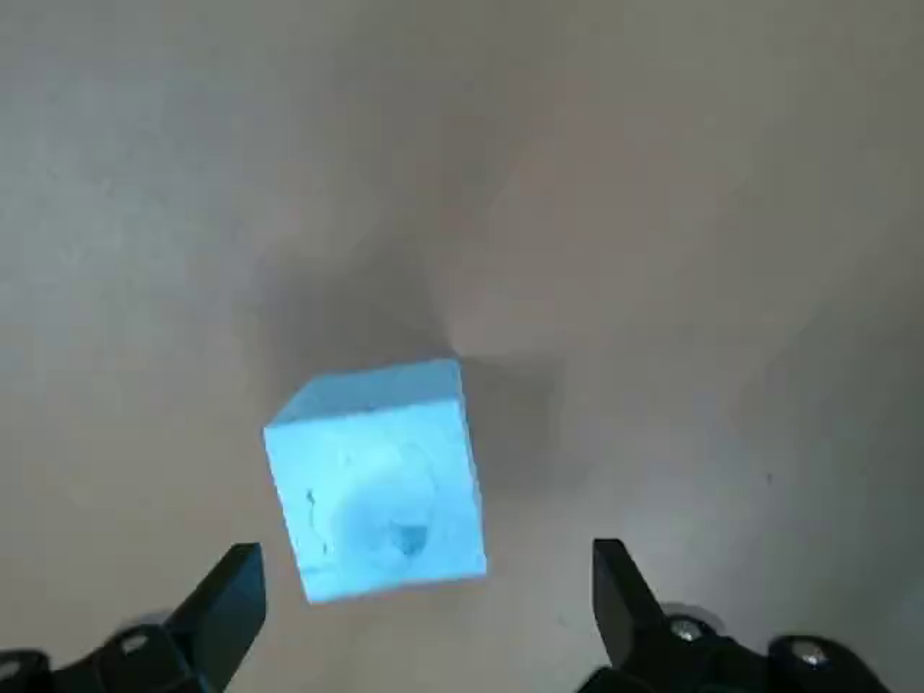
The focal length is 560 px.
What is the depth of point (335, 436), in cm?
16.6
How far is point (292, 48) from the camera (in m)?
0.195
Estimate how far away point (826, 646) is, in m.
0.091
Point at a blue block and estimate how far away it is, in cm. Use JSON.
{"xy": [367, 448], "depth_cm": 16.7}
